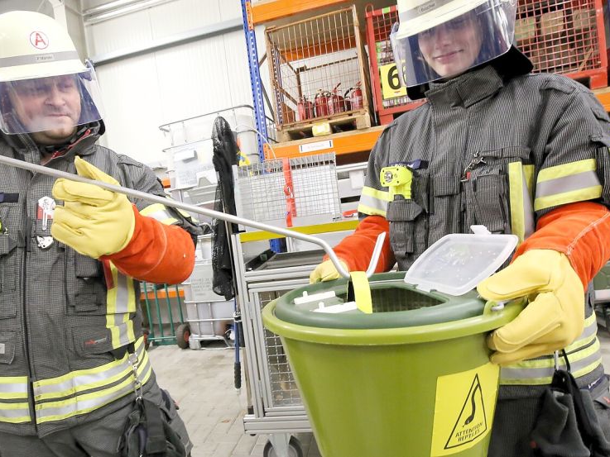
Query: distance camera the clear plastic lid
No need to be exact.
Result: 1029 mm
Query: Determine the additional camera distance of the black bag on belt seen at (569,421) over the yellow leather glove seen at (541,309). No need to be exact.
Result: 162 mm
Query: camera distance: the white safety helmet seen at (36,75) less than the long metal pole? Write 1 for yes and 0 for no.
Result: 0
